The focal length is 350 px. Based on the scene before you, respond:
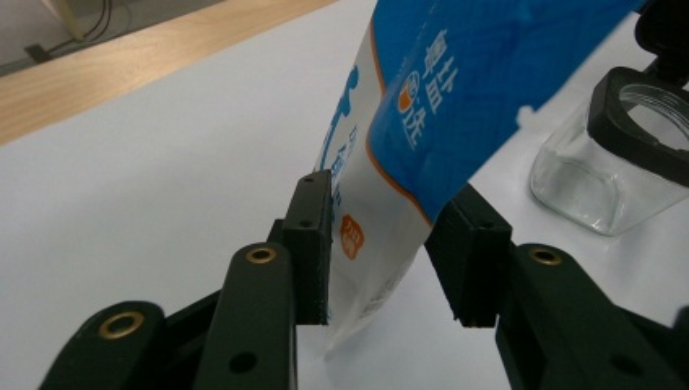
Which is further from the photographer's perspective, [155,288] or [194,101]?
[194,101]

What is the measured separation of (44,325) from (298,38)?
0.288 m

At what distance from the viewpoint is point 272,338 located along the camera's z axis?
2.09 inches

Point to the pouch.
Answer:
(423,106)

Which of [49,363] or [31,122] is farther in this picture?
[31,122]

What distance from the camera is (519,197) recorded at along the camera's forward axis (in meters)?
0.263

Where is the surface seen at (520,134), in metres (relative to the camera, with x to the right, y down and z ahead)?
(0.152, -0.053, 0.303)

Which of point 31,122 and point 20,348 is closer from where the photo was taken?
point 20,348

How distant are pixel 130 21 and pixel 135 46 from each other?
4.280 ft

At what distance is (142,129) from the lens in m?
0.248

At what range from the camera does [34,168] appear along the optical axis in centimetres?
21.9

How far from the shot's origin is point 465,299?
0.081 meters

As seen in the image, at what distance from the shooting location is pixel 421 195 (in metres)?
0.075

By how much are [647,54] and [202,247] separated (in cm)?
52.7

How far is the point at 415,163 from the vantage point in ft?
0.241

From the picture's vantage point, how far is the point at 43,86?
28.3 cm

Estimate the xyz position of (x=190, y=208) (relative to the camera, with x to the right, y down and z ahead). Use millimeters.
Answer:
(-95, 8, 218)

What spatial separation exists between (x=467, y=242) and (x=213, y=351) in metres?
0.055
